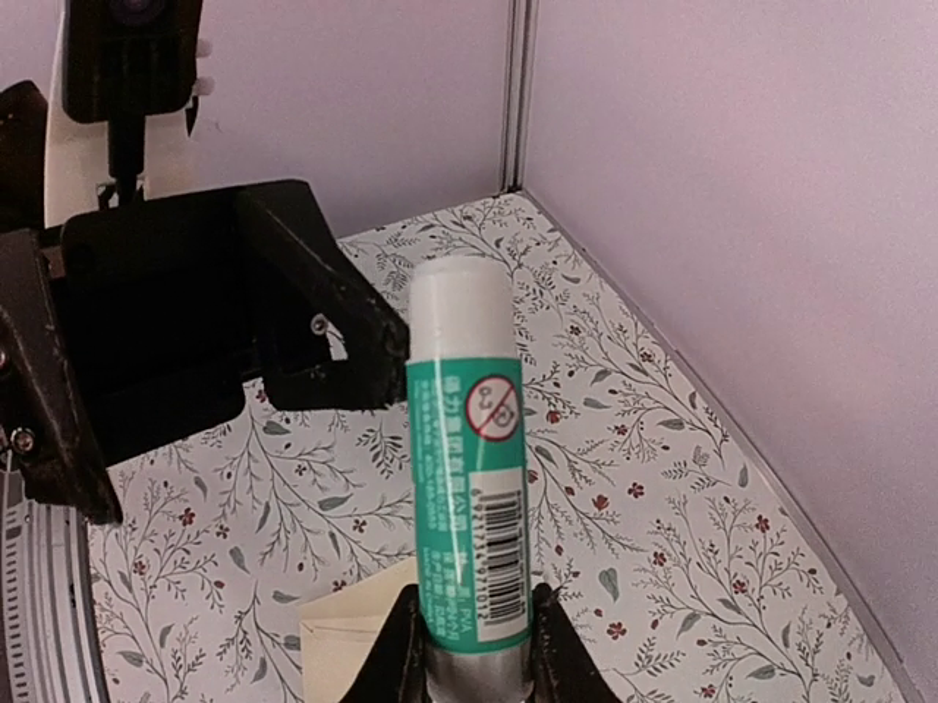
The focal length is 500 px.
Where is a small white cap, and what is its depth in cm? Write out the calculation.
Location: (460, 293)
Edges: (411, 309), (512, 305)
Size in the image = sqrt((512 - 411)**2 + (309 - 305)**2) = 101 px
Actual size ~ 1.7 cm
Depth = focal length * actual size / size in the image = 500 * 1.7 / 101 = 8.4 cm
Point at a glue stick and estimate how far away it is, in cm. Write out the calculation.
Location: (463, 369)
Edges: (415, 482), (525, 477)
Size in the image = sqrt((525 - 415)**2 + (482 - 477)**2) = 110 px
Actual size ~ 1.8 cm
Depth = focal length * actual size / size in the image = 500 * 1.8 / 110 = 8.2 cm
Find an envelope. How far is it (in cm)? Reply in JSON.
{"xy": [340, 626], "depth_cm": 37.4}
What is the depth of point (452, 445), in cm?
7.5
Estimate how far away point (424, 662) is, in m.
0.079
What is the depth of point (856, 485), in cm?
37.9
